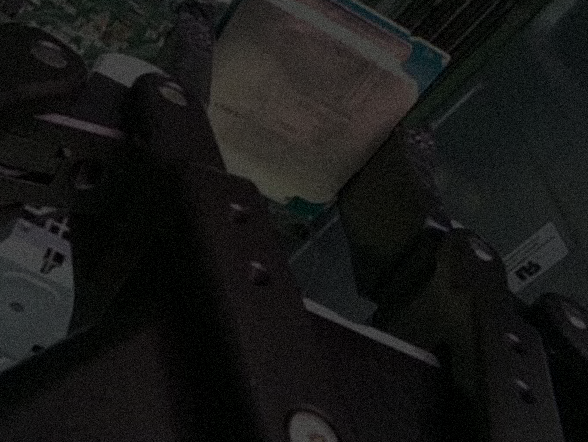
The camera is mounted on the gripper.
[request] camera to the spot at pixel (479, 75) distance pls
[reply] 31.3 cm
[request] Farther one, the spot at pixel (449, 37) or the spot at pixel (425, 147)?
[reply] The spot at pixel (449, 37)
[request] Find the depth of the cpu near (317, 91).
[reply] 14.0 cm
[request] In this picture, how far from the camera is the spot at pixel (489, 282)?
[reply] 11.7 cm
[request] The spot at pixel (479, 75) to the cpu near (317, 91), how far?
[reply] 19.4 cm
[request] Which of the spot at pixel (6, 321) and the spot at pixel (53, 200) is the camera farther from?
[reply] The spot at pixel (6, 321)
